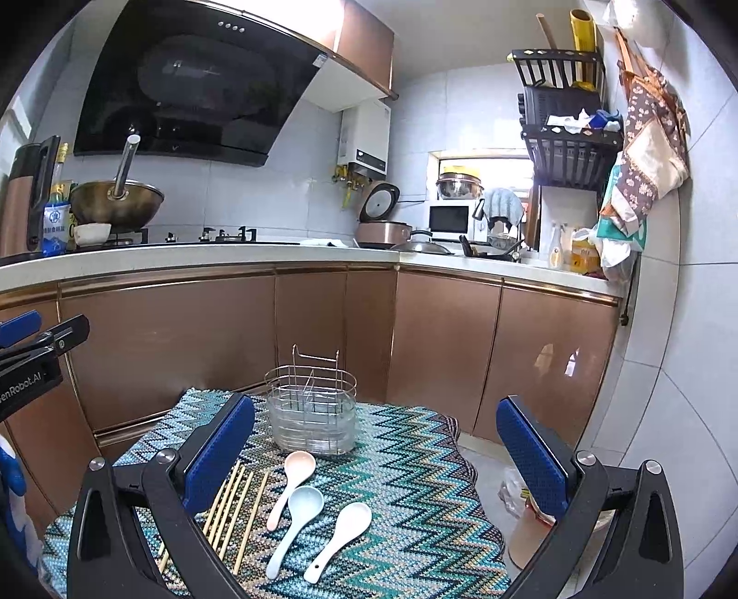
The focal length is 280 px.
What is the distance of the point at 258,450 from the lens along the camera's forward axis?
42.2 centimetres

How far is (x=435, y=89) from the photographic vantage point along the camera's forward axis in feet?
4.82

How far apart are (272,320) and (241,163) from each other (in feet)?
2.65

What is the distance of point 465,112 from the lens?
1.40 m

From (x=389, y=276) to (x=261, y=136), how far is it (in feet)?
2.75

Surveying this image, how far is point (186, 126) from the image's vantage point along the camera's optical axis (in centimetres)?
69.7

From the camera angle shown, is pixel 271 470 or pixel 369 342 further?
pixel 369 342

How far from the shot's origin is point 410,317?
3.941 feet

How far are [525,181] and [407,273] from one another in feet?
3.18

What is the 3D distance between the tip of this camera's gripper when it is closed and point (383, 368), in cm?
116.0

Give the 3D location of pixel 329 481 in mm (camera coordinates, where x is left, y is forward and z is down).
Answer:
(70, 375, 256)

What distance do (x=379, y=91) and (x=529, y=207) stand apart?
0.98 meters

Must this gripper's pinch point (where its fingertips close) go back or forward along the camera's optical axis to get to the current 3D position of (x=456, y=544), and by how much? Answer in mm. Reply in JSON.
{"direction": "forward", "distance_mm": 132}

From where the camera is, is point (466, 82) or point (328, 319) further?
point (466, 82)

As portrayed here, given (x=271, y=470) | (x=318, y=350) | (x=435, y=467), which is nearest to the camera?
(x=271, y=470)

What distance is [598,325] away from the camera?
2.475 feet

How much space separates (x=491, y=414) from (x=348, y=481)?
84.1cm

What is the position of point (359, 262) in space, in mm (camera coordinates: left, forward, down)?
(57, 998, -181)

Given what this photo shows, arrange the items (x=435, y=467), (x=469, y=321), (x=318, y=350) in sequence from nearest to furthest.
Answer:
1. (x=435, y=467)
2. (x=318, y=350)
3. (x=469, y=321)

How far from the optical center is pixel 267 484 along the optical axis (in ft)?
1.15

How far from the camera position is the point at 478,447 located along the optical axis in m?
1.07

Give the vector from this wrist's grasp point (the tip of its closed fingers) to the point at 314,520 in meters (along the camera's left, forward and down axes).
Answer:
(0.081, 0.168, 0.237)

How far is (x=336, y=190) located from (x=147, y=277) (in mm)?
1322

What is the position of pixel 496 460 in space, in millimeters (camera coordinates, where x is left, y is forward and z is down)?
(-511, 1006, 619)

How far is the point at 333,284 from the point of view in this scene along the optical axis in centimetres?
91.9

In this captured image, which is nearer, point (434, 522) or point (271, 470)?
point (434, 522)

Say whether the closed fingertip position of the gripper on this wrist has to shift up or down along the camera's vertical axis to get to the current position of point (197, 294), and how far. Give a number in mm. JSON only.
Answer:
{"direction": "up", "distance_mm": 80}
